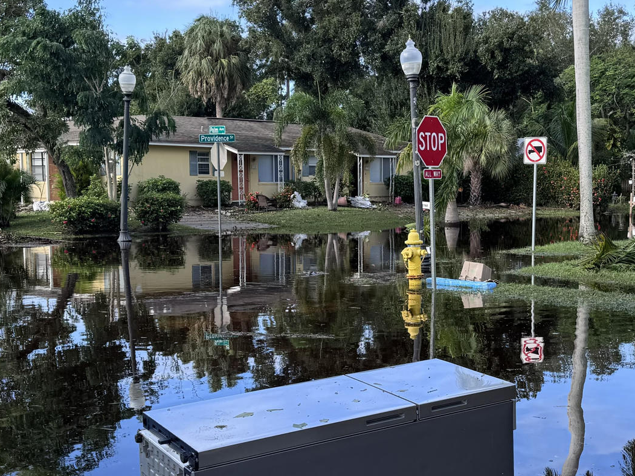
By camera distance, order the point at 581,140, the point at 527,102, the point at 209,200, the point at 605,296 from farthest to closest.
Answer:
the point at 527,102 → the point at 209,200 → the point at 581,140 → the point at 605,296

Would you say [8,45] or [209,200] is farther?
[209,200]

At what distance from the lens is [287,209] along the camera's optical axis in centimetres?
3982

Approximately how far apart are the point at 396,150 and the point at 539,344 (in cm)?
3674

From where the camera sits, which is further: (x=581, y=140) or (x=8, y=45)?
(x=8, y=45)

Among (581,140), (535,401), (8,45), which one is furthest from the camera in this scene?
(8,45)

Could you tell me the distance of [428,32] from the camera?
49.7 metres

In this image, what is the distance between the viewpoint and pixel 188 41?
53.7 metres

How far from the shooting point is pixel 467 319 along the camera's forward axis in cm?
1228

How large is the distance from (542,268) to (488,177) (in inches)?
1140

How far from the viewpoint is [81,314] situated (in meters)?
13.3

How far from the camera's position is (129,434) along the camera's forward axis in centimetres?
714

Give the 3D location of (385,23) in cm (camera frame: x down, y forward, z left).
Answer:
(-1219, 5138, -392)

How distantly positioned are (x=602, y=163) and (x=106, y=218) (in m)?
31.5

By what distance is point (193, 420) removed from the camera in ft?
15.3

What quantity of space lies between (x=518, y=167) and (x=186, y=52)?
20557 mm

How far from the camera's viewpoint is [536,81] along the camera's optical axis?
4771 cm

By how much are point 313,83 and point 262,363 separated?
157ft

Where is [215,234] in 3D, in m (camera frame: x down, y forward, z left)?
(-0.13, 31.19, 3.50)

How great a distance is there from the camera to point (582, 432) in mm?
6770

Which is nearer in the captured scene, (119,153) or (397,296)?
(397,296)

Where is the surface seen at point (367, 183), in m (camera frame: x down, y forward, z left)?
(-2.81, 46.80, -2.63)

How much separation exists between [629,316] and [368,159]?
3402 cm
